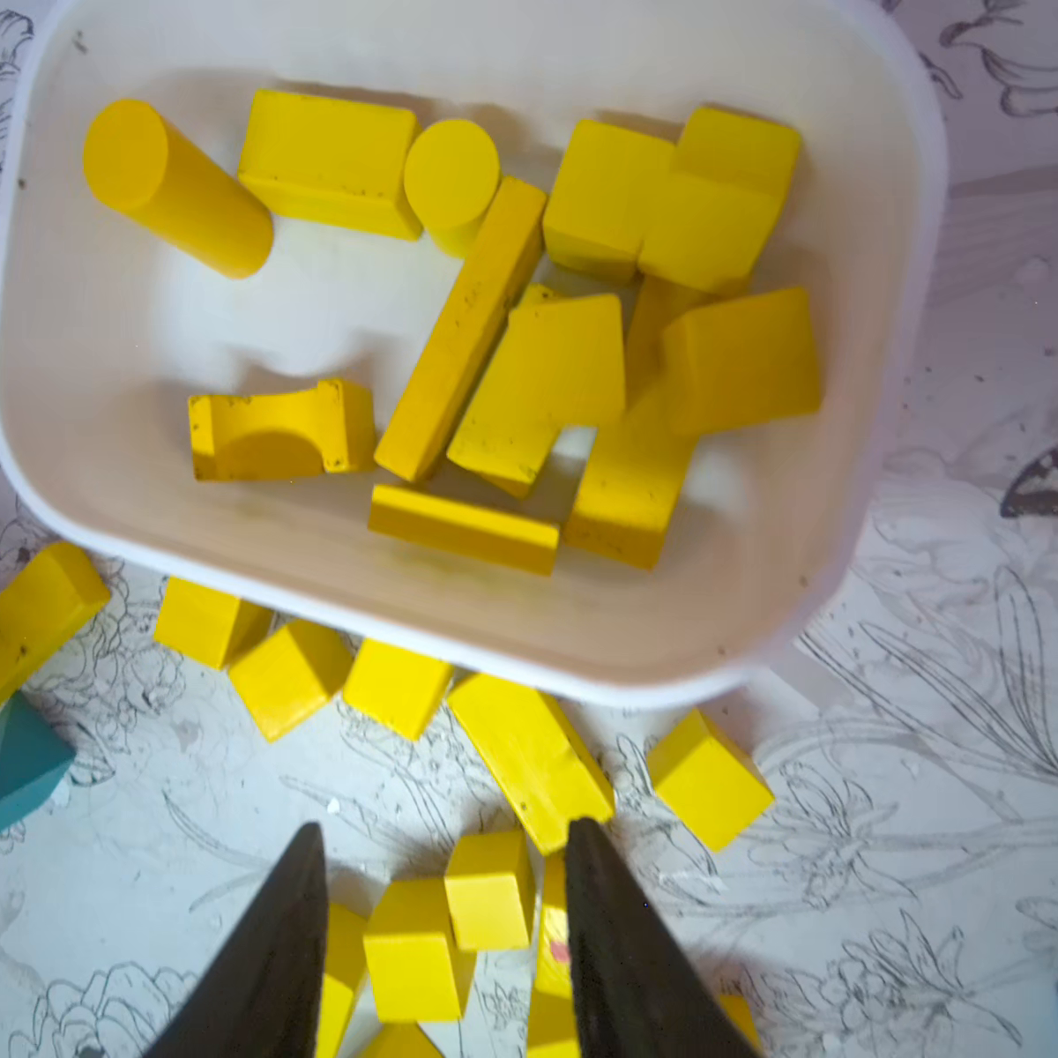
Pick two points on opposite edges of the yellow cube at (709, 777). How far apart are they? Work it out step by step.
Actual span ≈ 2.7 cm
Edges: (673, 812), (740, 749)
Apparent span = √((740 - 673)² + (812 - 749)²) = 92 px
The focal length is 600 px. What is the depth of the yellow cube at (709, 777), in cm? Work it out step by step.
Distance from the camera = focal length × actual span / apparent span = 600 × 2.7 / 92 = 17.6 cm
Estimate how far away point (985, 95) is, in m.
0.178
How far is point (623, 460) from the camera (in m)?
0.188
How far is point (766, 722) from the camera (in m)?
0.200
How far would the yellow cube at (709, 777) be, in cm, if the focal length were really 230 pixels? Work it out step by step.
Distance from the camera = focal length × actual span / apparent span = 230 × 2.7 / 92 = 6.8 cm
